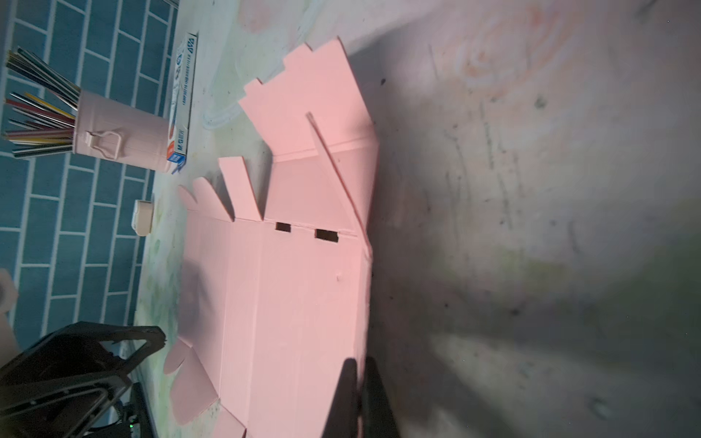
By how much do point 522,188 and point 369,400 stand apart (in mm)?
81

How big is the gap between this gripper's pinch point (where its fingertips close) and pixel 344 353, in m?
0.022

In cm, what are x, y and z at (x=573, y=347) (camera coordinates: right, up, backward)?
(6.4, -3.3, -7.3)

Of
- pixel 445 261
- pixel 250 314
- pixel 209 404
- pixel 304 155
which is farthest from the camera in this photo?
pixel 209 404

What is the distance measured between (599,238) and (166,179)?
0.588m

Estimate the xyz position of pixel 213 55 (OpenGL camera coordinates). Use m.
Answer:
(-0.195, 0.221, -0.336)

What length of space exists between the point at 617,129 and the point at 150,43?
821mm

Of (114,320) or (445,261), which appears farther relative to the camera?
(114,320)

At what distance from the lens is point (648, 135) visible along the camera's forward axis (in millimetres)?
67

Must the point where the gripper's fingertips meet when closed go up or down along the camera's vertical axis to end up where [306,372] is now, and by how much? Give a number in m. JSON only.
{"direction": "down", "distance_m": 0.021}

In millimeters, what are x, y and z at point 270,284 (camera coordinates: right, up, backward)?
(-56, -34, -161)

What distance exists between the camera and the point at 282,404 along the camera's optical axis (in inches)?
5.62

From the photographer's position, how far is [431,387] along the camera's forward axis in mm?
100

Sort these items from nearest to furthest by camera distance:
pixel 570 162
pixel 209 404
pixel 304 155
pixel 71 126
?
pixel 570 162, pixel 304 155, pixel 209 404, pixel 71 126

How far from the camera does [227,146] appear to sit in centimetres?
26.9

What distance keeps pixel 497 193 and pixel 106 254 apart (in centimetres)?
77.5

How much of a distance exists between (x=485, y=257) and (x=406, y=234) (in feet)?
0.109

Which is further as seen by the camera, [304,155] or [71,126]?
[71,126]

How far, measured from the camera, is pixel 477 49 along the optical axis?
9.9 cm

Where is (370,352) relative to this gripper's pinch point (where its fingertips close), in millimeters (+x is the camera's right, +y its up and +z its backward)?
(8, -5, -26)

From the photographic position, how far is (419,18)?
118 millimetres

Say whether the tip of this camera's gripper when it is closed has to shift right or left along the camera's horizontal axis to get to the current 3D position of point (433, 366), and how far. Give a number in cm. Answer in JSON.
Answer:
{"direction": "right", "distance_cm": 3.2}

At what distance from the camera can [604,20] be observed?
0.246 ft

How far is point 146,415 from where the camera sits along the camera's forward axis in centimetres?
39.1

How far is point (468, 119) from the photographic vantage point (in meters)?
0.099

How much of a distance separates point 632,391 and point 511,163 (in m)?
0.068

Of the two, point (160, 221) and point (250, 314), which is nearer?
point (250, 314)
